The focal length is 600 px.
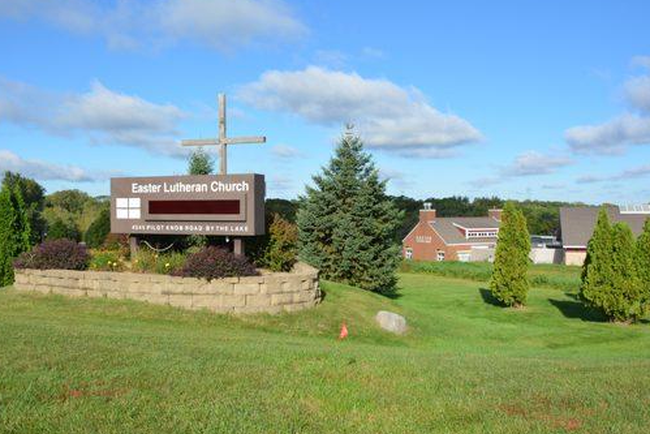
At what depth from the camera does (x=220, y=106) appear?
18864mm

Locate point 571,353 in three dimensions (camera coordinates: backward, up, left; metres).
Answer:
(-15.71, -3.60, -6.48)

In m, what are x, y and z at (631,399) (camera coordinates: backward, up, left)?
(-6.79, -2.08, -3.49)

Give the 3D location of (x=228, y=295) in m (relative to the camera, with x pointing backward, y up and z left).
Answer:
(-16.50, -2.14, 2.64)

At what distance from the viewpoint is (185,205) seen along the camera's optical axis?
721 inches

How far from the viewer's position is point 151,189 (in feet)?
61.4

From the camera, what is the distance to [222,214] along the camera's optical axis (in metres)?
17.7

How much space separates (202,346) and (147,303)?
7.46 metres

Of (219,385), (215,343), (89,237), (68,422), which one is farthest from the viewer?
(89,237)

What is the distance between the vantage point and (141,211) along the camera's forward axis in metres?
18.9

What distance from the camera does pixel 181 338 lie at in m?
11.2

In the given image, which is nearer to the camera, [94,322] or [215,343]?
[215,343]

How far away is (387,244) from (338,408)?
24.6 meters

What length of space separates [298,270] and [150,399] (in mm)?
12734

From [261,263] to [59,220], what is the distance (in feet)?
93.6

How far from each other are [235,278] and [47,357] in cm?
888

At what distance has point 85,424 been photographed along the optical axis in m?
5.22

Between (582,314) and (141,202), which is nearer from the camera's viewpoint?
(141,202)

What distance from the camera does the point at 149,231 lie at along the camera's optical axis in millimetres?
18855

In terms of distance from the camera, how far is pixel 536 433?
554 centimetres

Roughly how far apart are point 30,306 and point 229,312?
5664 mm

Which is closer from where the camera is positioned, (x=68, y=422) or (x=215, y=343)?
(x=68, y=422)

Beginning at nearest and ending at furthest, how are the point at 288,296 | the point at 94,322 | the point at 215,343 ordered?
1. the point at 215,343
2. the point at 94,322
3. the point at 288,296
